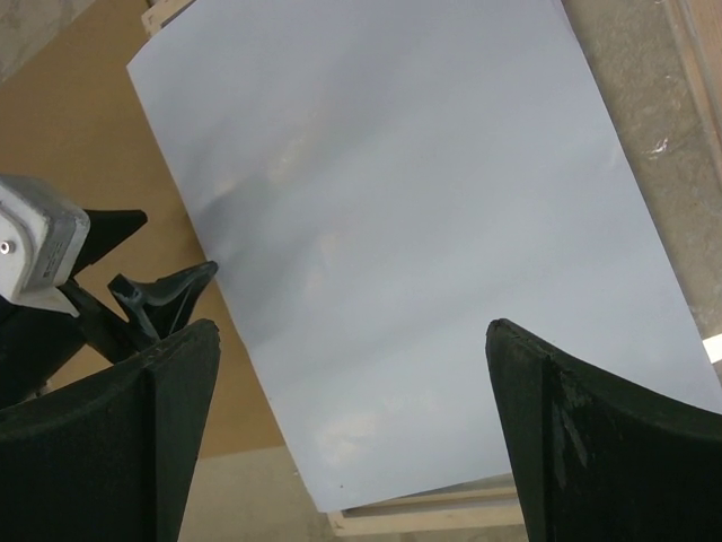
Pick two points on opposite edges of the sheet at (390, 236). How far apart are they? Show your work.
Physical size ~ 30.5 cm
Endpoints: (228, 304), (617, 142)
Apparent size = sqrt((617 - 228)**2 + (304 - 142)**2) = 421 px
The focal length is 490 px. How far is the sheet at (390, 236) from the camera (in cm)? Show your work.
Distance from the camera = focal length * physical size / apparent size = 490 * 30.5 / 421 = 35.5 cm
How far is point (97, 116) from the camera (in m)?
0.43
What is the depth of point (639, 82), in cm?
26.8
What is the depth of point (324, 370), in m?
0.39
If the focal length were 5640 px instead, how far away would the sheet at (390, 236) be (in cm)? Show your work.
Distance from the camera = focal length * physical size / apparent size = 5640 * 30.5 / 421 = 408.6 cm
